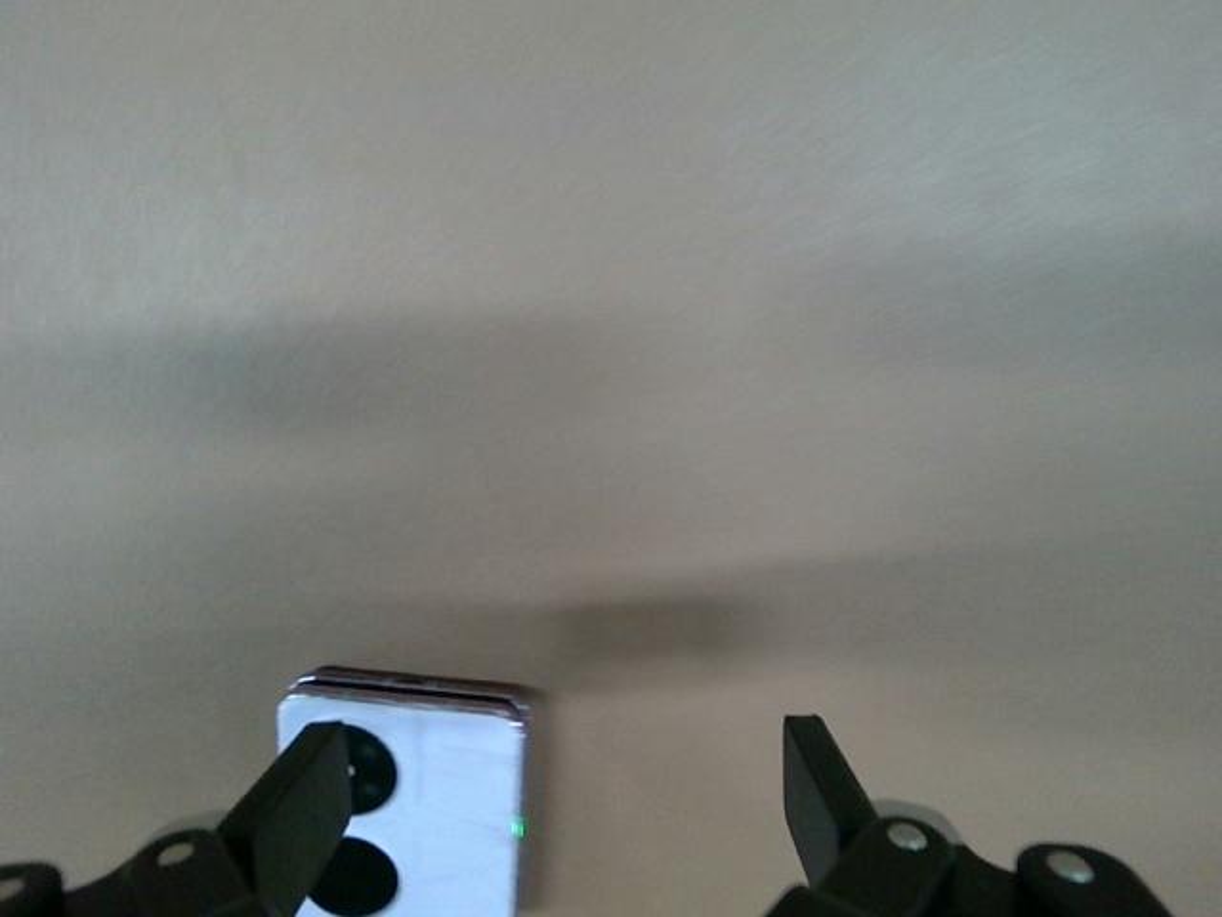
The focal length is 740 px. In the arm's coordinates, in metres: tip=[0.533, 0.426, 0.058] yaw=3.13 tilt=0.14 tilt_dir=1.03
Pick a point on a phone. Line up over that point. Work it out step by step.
Phone: pixel (430, 849)
Going straight down, the gripper lands at: (591, 614)
Offset right in the image ~ -0.048 m
Offset up in the image ~ -0.070 m
Image right, in the arm's axes = (cos(yaw), sin(yaw)) = (cos(3.13), sin(3.13)) = (-1.000, 0.012)
Image up, in the arm's axes = (-sin(yaw), cos(yaw)) = (-0.012, -1.000)
Move = offset right * image right + offset up * image up = -0.048 * (-1.000, 0.012) + (-0.070) * (-0.012, -1.000) = (0.049, 0.069) m
Target = tip + move = (0.533, 0.426) + (0.049, 0.069) = (0.582, 0.495) m
Length of the move = sqrt(0.049**2 + 0.069**2) = 0.085 m
Already lined up (within 0.02 m)? 0.085 >= 0.02, so no
